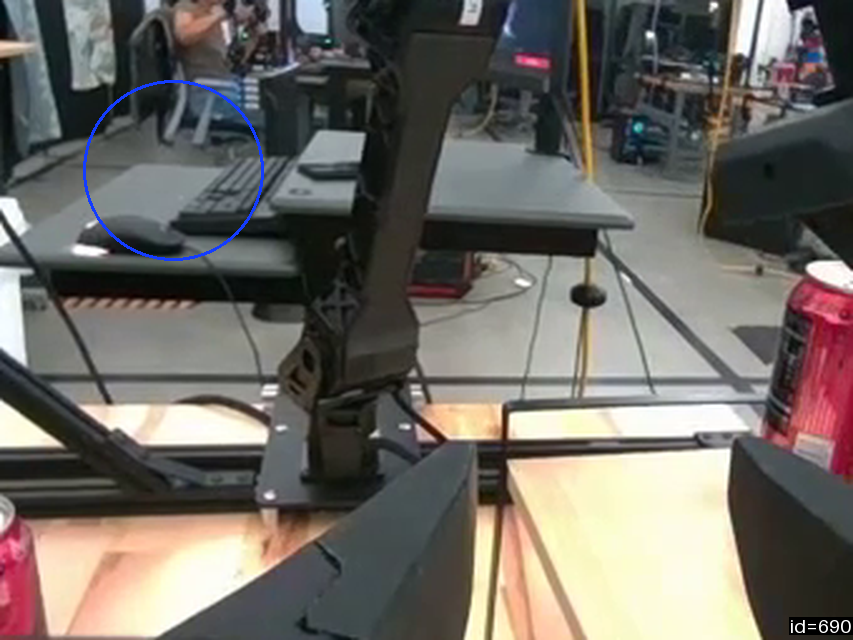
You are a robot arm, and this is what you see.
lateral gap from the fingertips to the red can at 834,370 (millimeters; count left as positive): -128
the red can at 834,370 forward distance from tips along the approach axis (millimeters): 253
